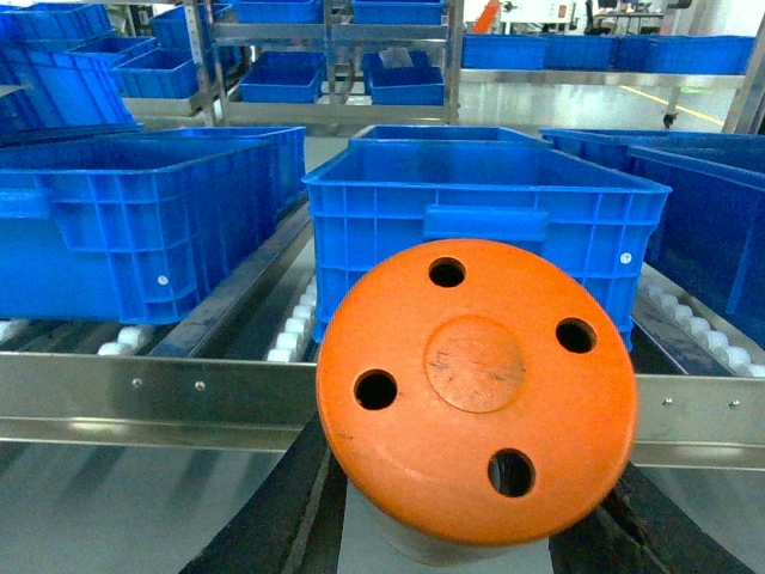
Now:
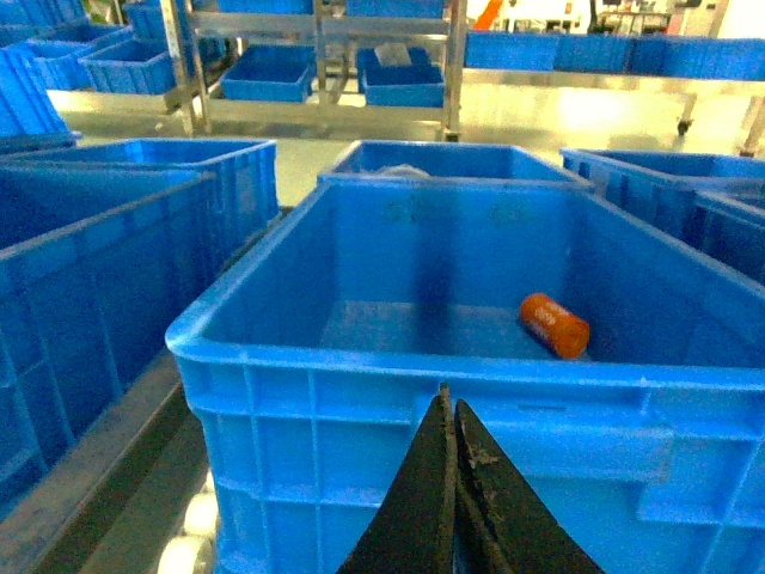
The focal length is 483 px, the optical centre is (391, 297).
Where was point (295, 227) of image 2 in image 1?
[344, 160]
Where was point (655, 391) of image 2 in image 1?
[539, 194]
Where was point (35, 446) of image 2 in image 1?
[195, 285]
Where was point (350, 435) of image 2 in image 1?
[393, 227]
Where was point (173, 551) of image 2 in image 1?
[285, 335]
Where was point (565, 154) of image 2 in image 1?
[543, 132]
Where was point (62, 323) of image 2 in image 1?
[204, 216]
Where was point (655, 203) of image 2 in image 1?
[602, 156]
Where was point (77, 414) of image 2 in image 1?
[209, 277]
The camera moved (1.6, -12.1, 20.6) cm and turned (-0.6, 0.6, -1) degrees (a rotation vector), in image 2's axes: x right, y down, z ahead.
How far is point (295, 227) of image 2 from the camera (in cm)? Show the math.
In image 1: (344, 160)
Lens distortion: small
With the camera's turn undone = (344, 160) rotated by (0.6, -0.6, 1) degrees = (341, 154)
Shift in y = 154 - 227 = -73 px
Pixels from centre = 154 - 297 = -143 px
Depth = (focal length * move down - pixels from centre * move ahead) / shift = (483 * (-12.1) - (-143) * 20.6) / (-73) = (-5844.3 - (-2945.8)) / (-73) = -2898.5 / (-73) = 39.7 cm
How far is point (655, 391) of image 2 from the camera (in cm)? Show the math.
In image 1: (539, 194)
Lens distortion: small
With the camera's turn undone = (539, 194) rotated by (0.6, -0.6, 1) degrees = (536, 192)
Shift in y = 192 - 391 = -199 px
Pixels from centre = 192 - 297 = -105 px
Depth = (focal length * move down - pixels from centre * move ahead) / shift = (483 * (-12.1) - (-105) * 20.6) / (-199) = (-5844.3 - (-2163)) / (-199) = -3681.3 / (-199) = 18.5 cm
